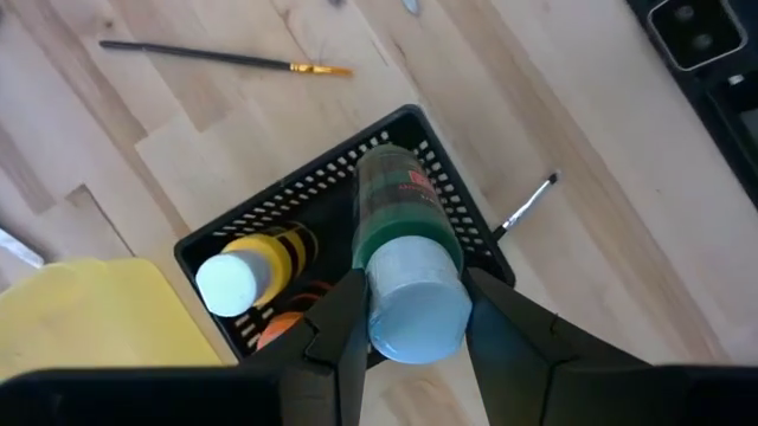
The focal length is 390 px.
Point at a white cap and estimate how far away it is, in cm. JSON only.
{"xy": [232, 278], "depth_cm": 15.8}
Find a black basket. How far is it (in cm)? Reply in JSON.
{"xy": [309, 199], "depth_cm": 25.2}
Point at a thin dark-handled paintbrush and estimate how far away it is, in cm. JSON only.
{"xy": [230, 58], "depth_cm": 24.9}
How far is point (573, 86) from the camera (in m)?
0.244
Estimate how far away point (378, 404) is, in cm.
26.6
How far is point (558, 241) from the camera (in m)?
0.252
